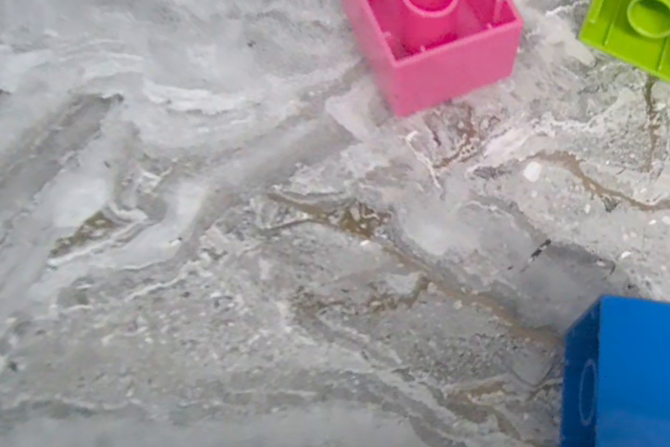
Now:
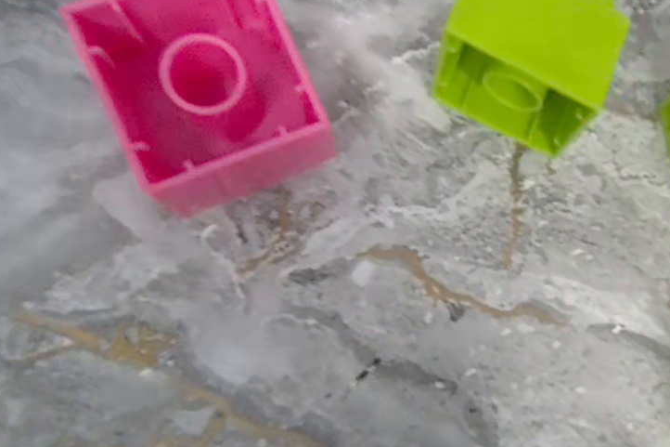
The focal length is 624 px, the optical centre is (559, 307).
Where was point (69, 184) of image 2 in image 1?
[307, 99]
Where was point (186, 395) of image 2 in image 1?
[396, 262]
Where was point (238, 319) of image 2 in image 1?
[436, 204]
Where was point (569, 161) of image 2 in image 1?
out of view
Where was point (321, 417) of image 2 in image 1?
[505, 285]
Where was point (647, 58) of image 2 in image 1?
out of view
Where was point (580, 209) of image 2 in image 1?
out of view
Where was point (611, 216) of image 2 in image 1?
out of view
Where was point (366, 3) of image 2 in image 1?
out of view
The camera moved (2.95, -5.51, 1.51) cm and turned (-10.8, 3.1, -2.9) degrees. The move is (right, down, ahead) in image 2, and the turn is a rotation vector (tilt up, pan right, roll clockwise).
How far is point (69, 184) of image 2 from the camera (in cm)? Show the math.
Same point in image 1: (307, 99)
Lens distortion: small, but non-square pixels can throw off triangulation
Depth ≈ 12.1 cm
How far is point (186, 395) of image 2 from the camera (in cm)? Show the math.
Same point in image 1: (396, 262)
Lens distortion: small
Without the rotation = (396, 262) rotated by (10.8, -3.1, 2.9) degrees = (359, 129)
Disparity in y = 129 − 395 = -266 px
Pixels from centre = 129 − 307 = -178 px
Depth = (focal length × move down − pixels from centre × move ahead) ÷ disparity = (624 × (-5.51) − (-178) × 1.51) ÷ (-266) = (-3438.24 − (-268.78)) ÷ (-266) = -3169.46 ÷ (-266) = 11.9 cm
